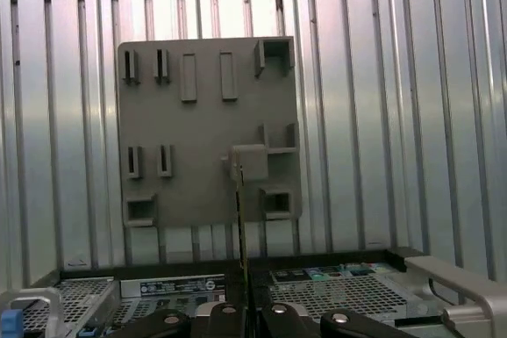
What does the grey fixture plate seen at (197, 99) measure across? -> It's about 20 cm across.
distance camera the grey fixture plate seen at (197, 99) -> The camera is 41 cm from the grey fixture plate seen at (197, 99).
